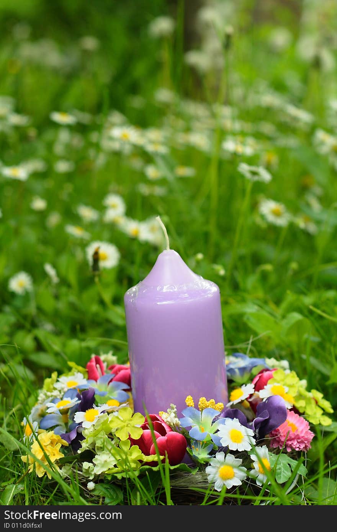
Input: In the actual world, the lavender pillar candle at <175, 337> is how far from the blue flower at <202, 424> (m)? Use a full sentence.
Output: distance from the lavender pillar candle at <175, 337> to the blue flower at <202, 424> is roughly 0.064 m
Input: What's the depth of the pink flower at <292, 433> in this frame (m)? Use a full sentence.
Output: From where the picture was taken, the pink flower at <292, 433> is about 0.572 m away.
Input: How far is the red tulip-shaped flower at <162, 440> from where the picture was taken (m)? Use a full sentence.
Output: Measured from the camera, the red tulip-shaped flower at <162, 440> is 0.545 m away.
Input: what depth is the point at <198, 337> at
Measure in m. Use a full sentence.
Output: The camera's distance to the point at <198, 337> comes out to 0.576 m.
Input: The lavender pillar candle is how far from the camera (m)? Use a full sentence.
Output: The range from the camera to the lavender pillar candle is 0.571 m.
Input: Camera-to-blue flower at <202, 424> range (m)? Use a full sentence.
Output: Along the camera's viewing axis, the blue flower at <202, 424> is 0.560 m out.
Input: Tell me the distance from the camera to the point at <164, 331>. Measure in m. Use a full sentence.
Output: From the viewpoint of this photo, the point at <164, 331> is 0.571 m away.
